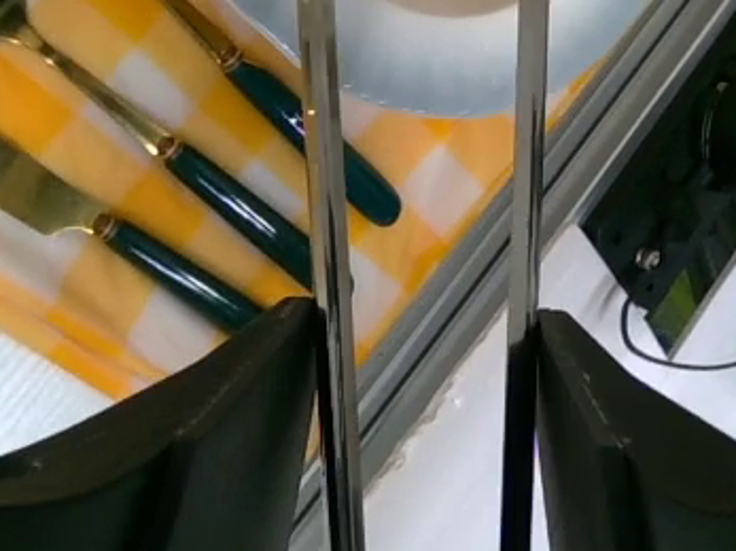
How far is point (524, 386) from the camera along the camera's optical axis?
0.144 metres

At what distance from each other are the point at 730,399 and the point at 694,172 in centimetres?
16.2

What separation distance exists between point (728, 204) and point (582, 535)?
0.377 meters

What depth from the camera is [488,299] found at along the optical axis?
0.353m

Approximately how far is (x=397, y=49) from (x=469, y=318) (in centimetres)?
13.6

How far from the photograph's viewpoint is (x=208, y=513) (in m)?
0.095

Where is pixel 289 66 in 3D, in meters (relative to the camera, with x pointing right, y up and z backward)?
(-0.025, 0.067, -0.266)

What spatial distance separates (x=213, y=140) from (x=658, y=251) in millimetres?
235

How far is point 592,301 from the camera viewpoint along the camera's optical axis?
386 millimetres

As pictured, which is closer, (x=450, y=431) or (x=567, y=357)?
(x=567, y=357)

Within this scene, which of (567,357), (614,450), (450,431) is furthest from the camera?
(450,431)

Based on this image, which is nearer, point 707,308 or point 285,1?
point 285,1

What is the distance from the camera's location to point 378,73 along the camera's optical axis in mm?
248

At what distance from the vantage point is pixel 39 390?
10.36 inches

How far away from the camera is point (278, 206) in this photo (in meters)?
0.283

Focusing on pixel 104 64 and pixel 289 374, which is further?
pixel 104 64

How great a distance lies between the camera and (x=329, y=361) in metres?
0.155

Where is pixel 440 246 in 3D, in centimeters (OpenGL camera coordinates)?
(2.8, 1.1, -32.3)

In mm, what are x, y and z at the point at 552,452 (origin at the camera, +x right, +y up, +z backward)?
(27, -25, -119)

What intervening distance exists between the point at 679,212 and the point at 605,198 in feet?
0.182

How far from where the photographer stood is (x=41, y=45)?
0.752 ft

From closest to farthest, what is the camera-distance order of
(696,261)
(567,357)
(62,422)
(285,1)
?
(567,357) < (285,1) < (62,422) < (696,261)

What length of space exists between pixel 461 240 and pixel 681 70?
14.7 cm
